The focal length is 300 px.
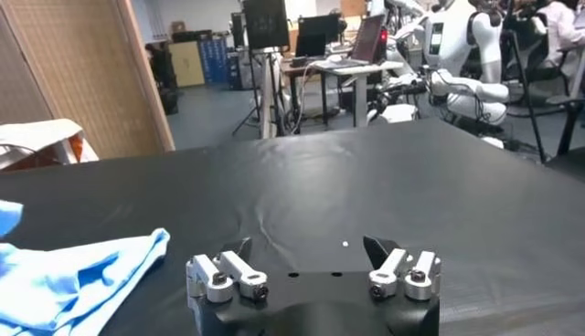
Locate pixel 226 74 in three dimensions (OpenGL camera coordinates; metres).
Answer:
(-1.447, 2.087, -6.375)

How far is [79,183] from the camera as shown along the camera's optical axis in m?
0.549

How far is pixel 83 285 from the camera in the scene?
0.298 metres

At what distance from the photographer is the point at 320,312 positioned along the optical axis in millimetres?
130

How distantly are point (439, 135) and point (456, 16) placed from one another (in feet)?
4.381

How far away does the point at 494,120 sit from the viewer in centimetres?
179.5

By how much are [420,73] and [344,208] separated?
4.085 ft

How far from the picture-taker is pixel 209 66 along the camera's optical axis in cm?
631.1

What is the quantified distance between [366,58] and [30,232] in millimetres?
1614

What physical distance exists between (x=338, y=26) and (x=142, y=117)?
297.7cm

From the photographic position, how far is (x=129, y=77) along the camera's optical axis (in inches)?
71.58

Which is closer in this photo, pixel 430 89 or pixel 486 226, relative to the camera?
pixel 486 226

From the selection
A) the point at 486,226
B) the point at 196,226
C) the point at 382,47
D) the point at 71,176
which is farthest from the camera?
the point at 382,47

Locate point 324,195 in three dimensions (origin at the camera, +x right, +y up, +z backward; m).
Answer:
(0.041, -0.032, -0.418)

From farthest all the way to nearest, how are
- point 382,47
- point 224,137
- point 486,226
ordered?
point 224,137, point 382,47, point 486,226

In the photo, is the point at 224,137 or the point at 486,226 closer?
the point at 486,226

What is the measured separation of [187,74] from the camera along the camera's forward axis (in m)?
6.327

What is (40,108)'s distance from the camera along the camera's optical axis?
1651 mm

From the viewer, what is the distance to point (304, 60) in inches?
96.93

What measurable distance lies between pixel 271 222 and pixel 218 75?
21.580 ft

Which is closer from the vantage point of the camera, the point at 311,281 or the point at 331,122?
the point at 311,281

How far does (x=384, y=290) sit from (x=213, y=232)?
267 mm

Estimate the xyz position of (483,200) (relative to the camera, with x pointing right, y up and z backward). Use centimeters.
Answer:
(23.3, -3.4, -36.9)
